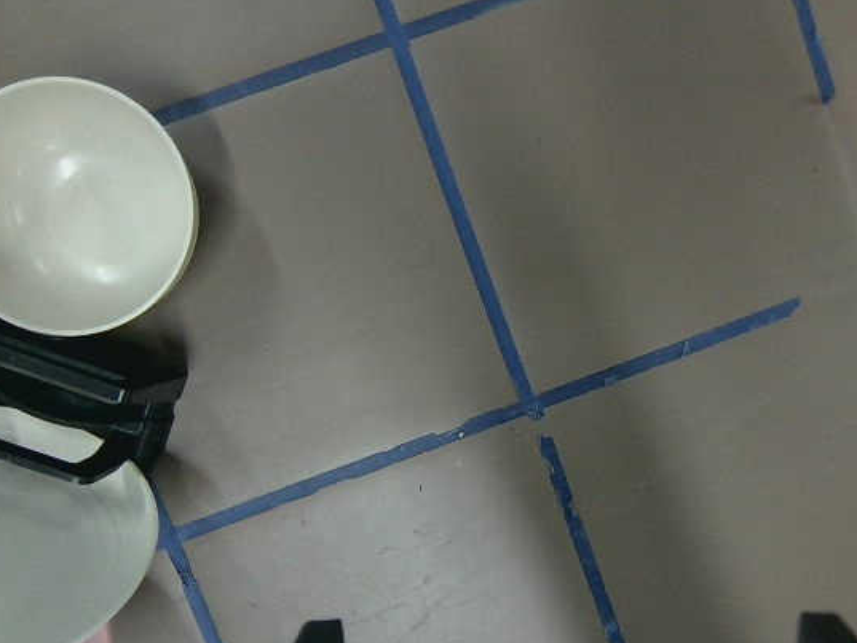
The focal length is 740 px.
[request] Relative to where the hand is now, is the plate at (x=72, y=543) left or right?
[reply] left
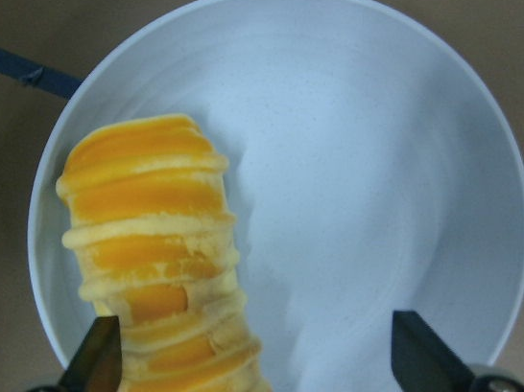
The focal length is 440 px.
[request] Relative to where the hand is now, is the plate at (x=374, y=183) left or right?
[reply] right
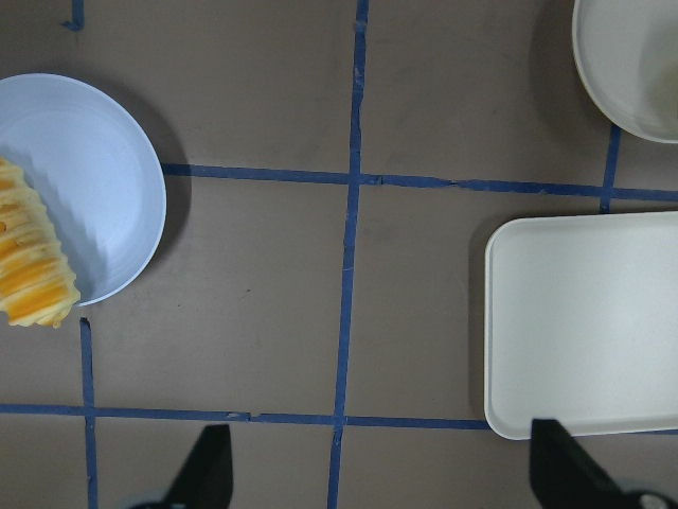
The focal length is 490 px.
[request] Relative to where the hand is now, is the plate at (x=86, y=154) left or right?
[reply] left
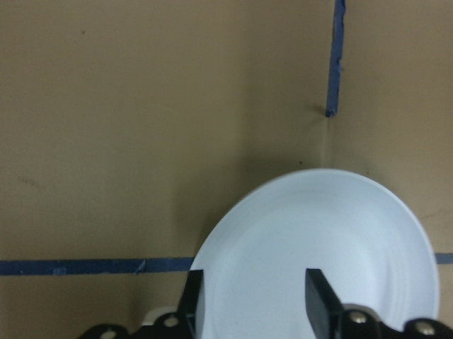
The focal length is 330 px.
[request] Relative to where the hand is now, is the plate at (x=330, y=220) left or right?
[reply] right
